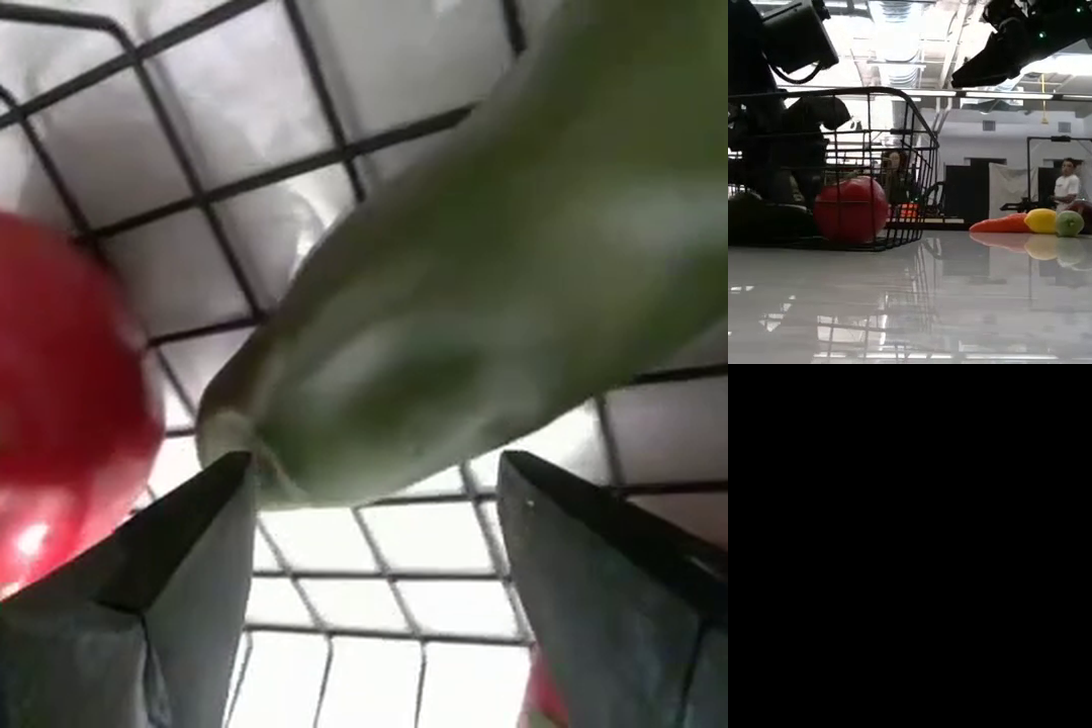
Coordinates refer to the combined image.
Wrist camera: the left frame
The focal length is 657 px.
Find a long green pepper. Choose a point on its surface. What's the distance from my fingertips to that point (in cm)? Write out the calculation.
Where the fingertips would meet: pixel (376, 484), depth ≈ 11.0 cm
Long green pepper: pixel (573, 225), depth ≈ 8.7 cm
Forward = object depth − fingertip depth = 8.7 − 11.0 = -2.3 cm
Right of the fingertips ≈ 2.4 cm
Down from the fingertips ≈ -3.8 cm
Straight-line distance = √(forward² + right² + down²) = √((-2.3)² + 2.4² + (-3.8)²) = 5.0 cm
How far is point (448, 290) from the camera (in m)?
0.09
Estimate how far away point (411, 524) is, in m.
0.17
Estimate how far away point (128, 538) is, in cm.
7.3
